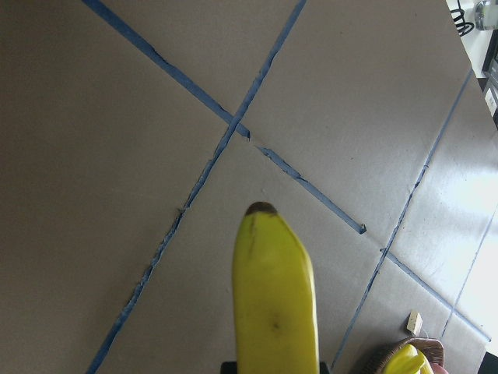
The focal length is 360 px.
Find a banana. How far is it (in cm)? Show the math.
Pixel: (272, 270)
Edge pixels: (233, 291), (313, 286)
Apparent span = √((313 − 233)² + (291 − 286)²) = 80 px
True span ≈ 3.0 cm
Distance from the camera = focal length × true span ÷ apparent span = 360 × 3.0 ÷ 80 = 13.5 cm
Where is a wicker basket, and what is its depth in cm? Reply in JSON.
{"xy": [431, 347], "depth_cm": 74.0}
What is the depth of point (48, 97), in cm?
27.9
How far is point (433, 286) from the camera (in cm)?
77.9
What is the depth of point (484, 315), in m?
1.031
